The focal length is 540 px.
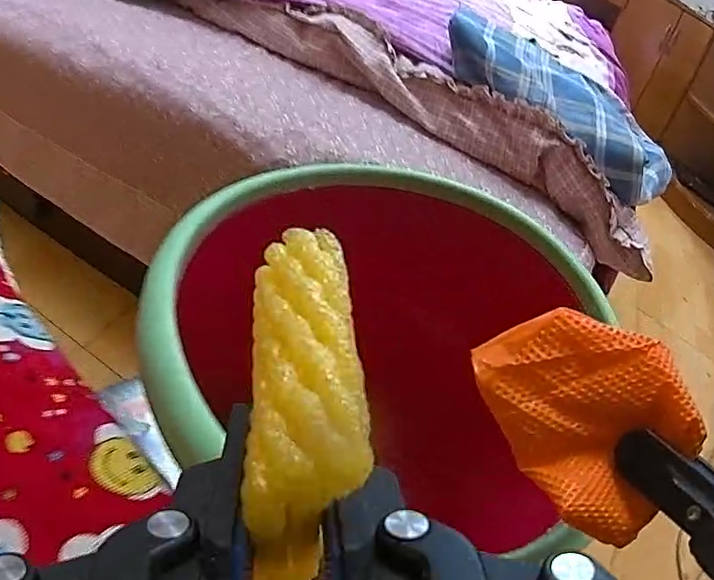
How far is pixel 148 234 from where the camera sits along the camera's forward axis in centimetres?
73.9

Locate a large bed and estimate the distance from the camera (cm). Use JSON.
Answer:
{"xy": [215, 56], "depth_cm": 68.4}

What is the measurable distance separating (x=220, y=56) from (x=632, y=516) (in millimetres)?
724

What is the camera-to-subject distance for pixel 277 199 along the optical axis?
0.962ft

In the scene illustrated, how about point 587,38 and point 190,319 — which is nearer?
point 190,319

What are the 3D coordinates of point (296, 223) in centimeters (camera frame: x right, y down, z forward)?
(-3.5, -3.8, 30.8)

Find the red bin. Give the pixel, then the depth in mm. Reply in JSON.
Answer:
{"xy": [425, 266], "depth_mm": 348}

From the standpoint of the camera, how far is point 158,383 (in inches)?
7.00

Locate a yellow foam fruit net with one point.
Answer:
[307, 380]

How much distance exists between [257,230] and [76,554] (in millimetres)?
193

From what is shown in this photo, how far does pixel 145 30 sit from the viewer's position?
701mm

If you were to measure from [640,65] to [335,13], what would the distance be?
217.4 centimetres

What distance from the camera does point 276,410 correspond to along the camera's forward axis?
73 millimetres

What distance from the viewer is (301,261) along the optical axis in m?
0.09

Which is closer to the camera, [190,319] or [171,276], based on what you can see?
[171,276]

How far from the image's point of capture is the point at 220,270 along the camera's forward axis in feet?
0.89

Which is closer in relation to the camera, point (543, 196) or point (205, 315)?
point (205, 315)

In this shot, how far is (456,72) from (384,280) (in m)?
0.40

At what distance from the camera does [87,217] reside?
0.79 m

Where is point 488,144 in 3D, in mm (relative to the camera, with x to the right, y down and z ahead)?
(159, -170, 610)
